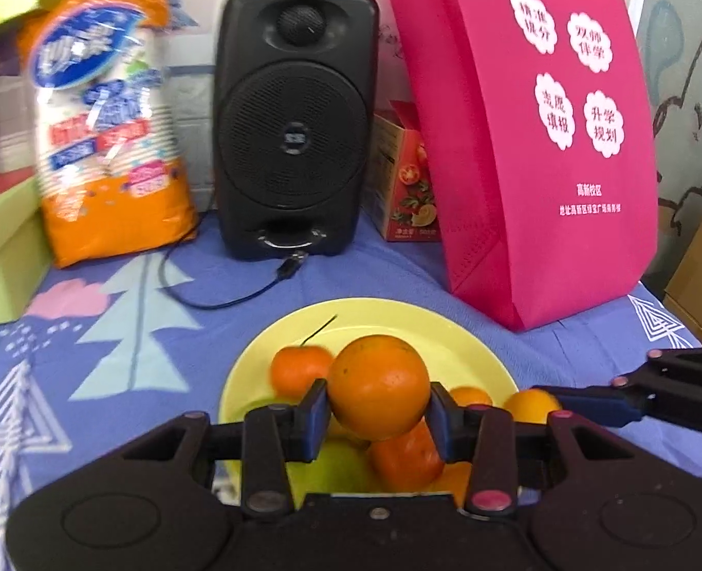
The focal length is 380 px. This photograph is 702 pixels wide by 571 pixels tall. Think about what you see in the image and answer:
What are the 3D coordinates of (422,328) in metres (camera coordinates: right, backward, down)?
(0.052, -0.274, 0.031)

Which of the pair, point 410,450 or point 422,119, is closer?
point 410,450

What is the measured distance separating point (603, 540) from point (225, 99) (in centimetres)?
30.1

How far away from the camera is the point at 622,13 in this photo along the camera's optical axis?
0.292 metres

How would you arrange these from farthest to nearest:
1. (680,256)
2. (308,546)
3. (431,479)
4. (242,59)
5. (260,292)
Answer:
1. (680,256)
2. (260,292)
3. (242,59)
4. (431,479)
5. (308,546)

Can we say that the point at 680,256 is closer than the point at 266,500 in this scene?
No

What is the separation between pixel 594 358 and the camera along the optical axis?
0.931 feet

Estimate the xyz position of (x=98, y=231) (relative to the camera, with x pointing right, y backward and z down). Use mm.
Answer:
(-219, -276, -48)

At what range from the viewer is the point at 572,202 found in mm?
298

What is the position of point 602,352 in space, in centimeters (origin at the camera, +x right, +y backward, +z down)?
(22.7, -29.1, 6.0)

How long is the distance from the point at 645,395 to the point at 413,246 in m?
0.269

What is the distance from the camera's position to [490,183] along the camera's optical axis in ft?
0.810

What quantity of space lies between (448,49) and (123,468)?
30.9 cm

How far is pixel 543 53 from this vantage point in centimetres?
27.3

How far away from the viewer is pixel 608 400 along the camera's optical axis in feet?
0.436

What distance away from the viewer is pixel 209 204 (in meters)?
0.392

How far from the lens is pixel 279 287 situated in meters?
0.304

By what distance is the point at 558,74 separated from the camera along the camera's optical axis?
284 mm

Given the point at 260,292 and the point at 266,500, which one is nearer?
the point at 266,500

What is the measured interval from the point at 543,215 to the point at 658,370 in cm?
16.6

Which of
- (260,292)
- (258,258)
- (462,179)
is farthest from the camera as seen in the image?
(258,258)

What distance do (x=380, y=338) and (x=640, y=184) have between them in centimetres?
40.3

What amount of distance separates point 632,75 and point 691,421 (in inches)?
16.36
